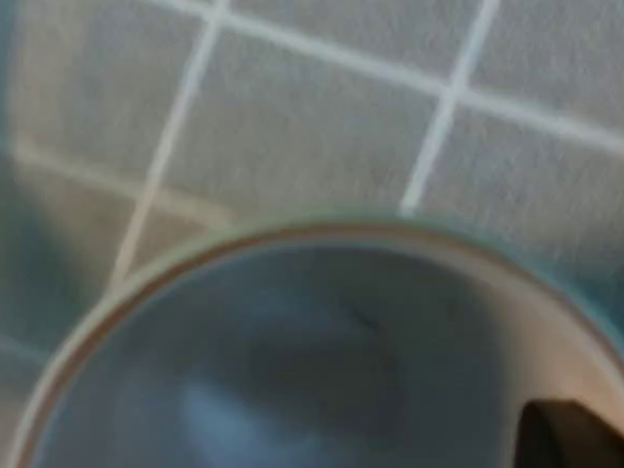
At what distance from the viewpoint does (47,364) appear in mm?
189

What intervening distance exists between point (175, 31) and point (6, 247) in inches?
2.14

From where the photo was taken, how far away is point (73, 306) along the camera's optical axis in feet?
0.616

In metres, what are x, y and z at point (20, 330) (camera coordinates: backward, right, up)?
(-0.188, -0.058, -0.019)

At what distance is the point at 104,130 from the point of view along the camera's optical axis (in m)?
0.187

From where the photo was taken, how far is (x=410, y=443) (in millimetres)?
167

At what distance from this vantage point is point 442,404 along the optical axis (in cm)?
16.4

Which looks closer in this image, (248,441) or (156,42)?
(248,441)

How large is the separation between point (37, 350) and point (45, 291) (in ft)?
0.038

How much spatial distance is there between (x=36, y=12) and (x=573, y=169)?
4.21 inches

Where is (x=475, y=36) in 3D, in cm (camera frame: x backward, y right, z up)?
(-17.8, 3.0, 3.6)

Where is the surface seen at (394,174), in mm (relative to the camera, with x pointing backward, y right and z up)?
(-181, 15, 11)

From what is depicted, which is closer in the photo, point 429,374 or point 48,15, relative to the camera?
point 429,374

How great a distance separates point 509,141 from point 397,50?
0.088 feet

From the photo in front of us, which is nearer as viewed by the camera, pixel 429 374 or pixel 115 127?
pixel 429 374

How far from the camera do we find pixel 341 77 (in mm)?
181

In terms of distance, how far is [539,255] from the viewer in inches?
7.03

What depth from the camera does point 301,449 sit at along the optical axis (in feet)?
0.548

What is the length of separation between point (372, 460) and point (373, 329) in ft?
0.075

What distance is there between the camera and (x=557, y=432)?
103mm

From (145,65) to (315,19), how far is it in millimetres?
34
